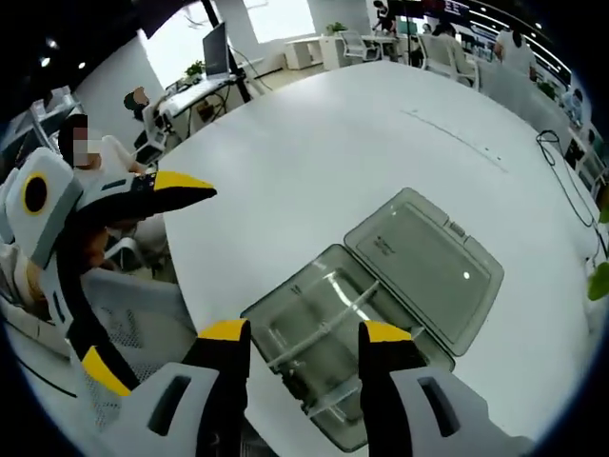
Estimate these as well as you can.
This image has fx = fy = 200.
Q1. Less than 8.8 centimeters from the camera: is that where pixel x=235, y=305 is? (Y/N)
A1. N

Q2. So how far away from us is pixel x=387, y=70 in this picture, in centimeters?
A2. approx. 60.7 centimeters

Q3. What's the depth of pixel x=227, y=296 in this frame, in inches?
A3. approx. 9.0 inches

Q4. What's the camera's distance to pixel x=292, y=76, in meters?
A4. approx. 3.068 meters

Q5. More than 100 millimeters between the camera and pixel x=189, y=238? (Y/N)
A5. Y

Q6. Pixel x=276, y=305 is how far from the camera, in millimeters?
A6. approx. 187 millimeters

